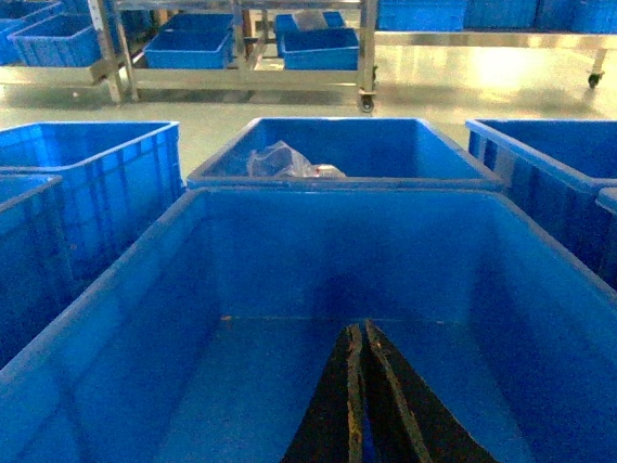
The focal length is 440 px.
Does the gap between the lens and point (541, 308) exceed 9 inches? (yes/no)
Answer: Yes
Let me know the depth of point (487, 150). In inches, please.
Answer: 30.2
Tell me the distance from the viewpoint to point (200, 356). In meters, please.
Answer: 0.442
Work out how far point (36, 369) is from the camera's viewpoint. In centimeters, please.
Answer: 20.2
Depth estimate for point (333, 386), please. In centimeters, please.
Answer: 7.8
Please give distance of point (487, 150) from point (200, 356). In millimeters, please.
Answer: 603
